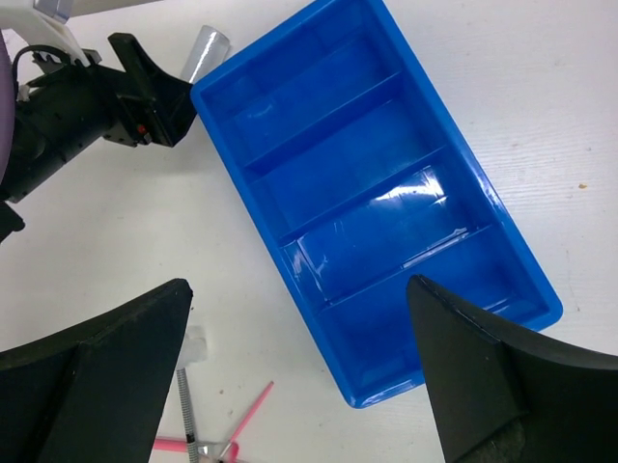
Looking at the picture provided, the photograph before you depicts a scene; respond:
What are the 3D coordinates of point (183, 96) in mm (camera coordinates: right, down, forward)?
(-123, -133, 367)

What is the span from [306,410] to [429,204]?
0.267m

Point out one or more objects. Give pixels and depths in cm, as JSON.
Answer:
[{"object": "empty tray", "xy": [338, 164], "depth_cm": 42.0}, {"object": "frosted tube", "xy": [206, 46], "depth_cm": 42.2}]

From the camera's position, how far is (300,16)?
13.69 inches

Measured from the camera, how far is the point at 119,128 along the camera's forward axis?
35.1 cm

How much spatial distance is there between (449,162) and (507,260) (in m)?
0.105

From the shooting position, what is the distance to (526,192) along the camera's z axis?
1.261 ft

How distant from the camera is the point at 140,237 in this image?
0.477 m

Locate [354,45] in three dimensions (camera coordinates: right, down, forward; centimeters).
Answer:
(4.8, -20.6, 41.5)

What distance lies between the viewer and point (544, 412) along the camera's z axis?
6.2 centimetres

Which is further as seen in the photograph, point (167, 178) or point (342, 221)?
point (167, 178)

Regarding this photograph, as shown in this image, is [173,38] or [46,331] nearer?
[173,38]

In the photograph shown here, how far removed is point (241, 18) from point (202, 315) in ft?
1.176

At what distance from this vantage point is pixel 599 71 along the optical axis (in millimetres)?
371

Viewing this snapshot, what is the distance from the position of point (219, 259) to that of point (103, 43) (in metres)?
0.322

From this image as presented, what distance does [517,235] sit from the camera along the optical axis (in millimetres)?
308

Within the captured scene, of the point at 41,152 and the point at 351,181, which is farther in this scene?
the point at 351,181

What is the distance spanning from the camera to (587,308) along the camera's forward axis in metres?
0.372
